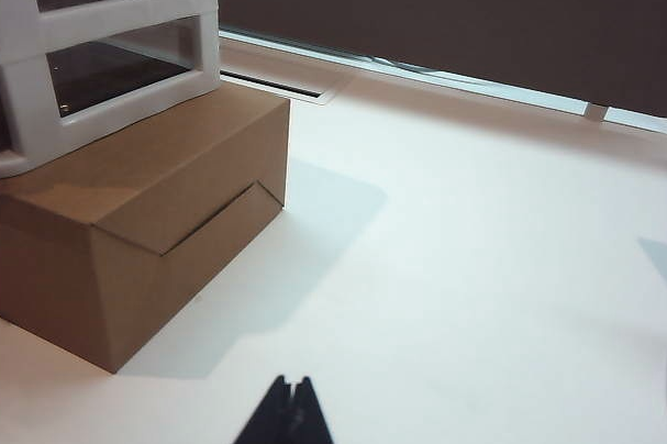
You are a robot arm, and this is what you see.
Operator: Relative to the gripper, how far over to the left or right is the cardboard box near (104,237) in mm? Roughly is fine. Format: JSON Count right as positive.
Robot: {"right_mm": -93}
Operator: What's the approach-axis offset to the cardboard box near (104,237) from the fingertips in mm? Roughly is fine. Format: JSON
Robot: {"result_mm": 108}
